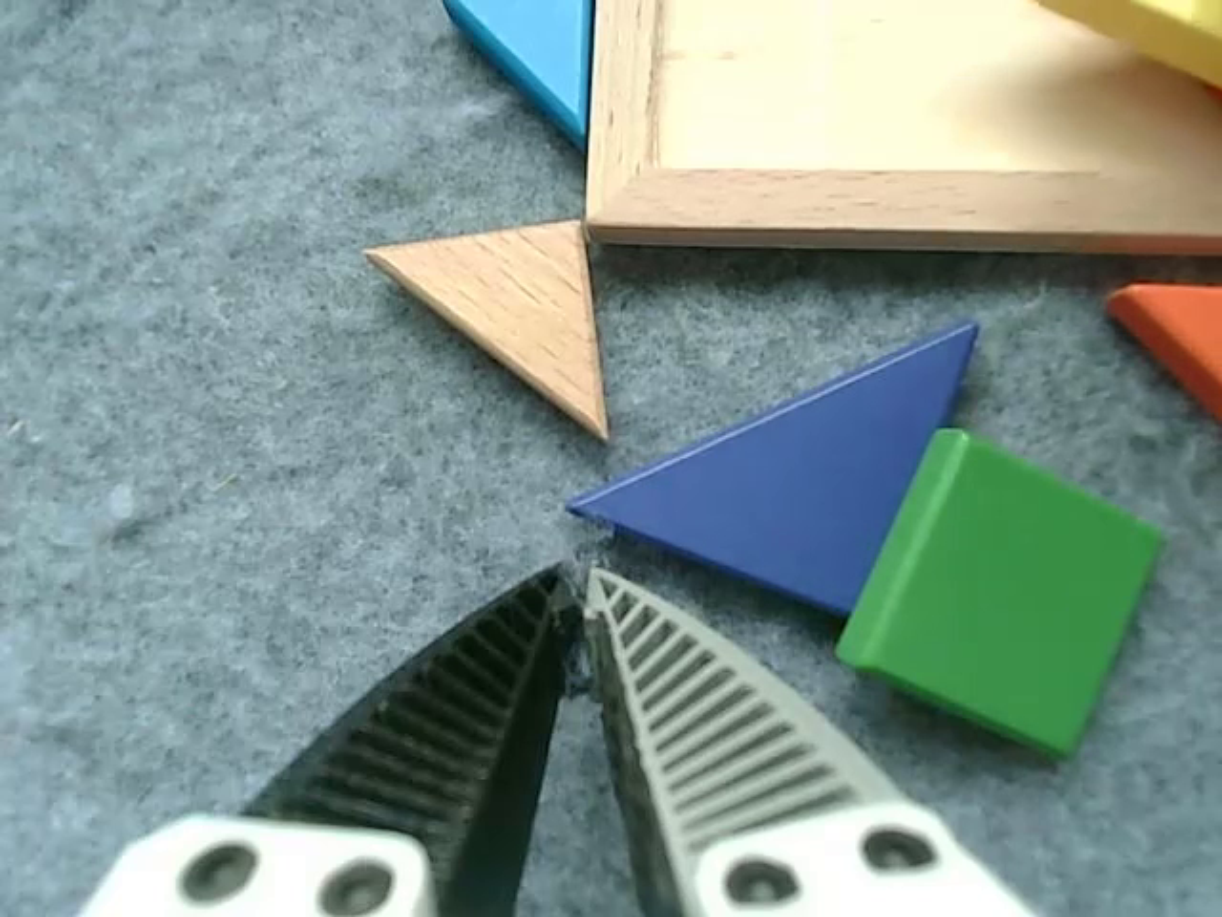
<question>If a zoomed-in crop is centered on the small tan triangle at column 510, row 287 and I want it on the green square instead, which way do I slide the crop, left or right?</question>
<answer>Right</answer>
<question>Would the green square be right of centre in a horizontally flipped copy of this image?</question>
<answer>No</answer>
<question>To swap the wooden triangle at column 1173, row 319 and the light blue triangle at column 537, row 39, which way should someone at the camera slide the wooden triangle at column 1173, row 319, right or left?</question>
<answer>Left</answer>
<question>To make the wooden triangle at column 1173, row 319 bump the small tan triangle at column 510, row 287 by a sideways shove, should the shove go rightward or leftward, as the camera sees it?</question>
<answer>Leftward</answer>
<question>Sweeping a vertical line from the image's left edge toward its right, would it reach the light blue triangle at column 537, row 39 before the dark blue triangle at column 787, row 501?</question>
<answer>Yes</answer>
